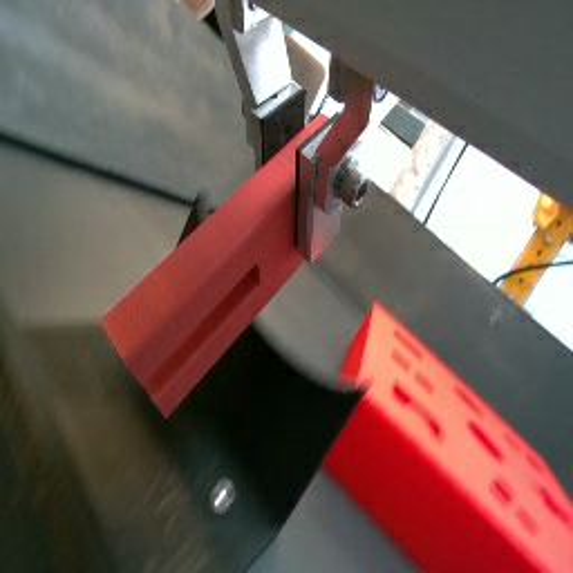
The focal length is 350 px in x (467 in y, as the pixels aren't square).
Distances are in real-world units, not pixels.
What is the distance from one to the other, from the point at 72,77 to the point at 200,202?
0.212m

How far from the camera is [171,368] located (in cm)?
12.6

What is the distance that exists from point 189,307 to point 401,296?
49.2cm

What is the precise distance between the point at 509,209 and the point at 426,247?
1.636 meters

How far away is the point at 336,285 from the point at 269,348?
1.437 ft

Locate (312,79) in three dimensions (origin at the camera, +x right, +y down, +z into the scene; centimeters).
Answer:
(14.3, -69.1, 154.7)

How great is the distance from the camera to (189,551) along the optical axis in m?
0.131

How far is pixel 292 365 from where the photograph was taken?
0.535 ft

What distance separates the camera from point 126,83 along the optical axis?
0.360 m

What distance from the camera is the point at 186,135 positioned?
43.1 cm

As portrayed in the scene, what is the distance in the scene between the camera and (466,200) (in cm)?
191.3

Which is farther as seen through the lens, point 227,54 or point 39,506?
point 227,54

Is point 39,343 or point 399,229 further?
point 399,229

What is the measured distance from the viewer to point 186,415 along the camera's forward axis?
0.178 meters

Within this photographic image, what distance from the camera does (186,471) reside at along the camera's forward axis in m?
0.155

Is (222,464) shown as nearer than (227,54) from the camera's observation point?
Yes

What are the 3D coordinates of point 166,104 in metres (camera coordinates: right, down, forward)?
(-0.133, -0.160, 0.407)

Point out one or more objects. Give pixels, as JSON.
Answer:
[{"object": "bar", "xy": [220, 310]}]
